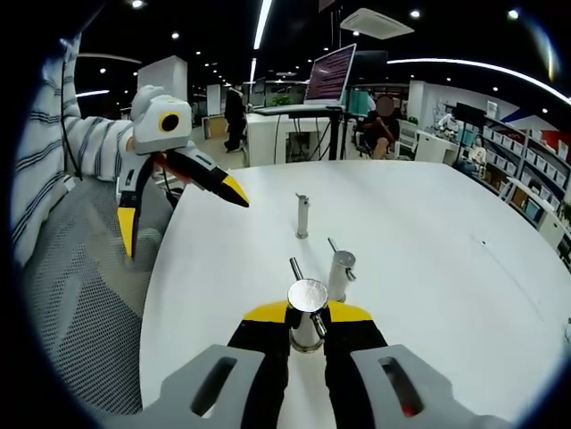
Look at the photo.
depth of the surface at column 229, row 298
Use a full sentence.
Answer:
The photo places the surface at column 229, row 298 at a depth of 0.187 m.
Which is farther away in this picture, the steel pin near column 305, row 296 or the desk near column 428, row 296? Use a full sentence.
Answer:
Of the steel pin near column 305, row 296 and the desk near column 428, row 296, the one with the larger depth is the desk.
How far from the camera would you say the surface at column 389, row 257 is? Use a full sentence.
Answer:
In this image, the depth of the surface at column 389, row 257 is roughly 0.241 m.
State how much farther from the camera the surface at column 377, row 287 is than the surface at column 181, row 327. Use a full sentence.
Answer:
The depth of the surface at column 377, row 287 minus the depth of the surface at column 181, row 327 comes out to 0.054 m.
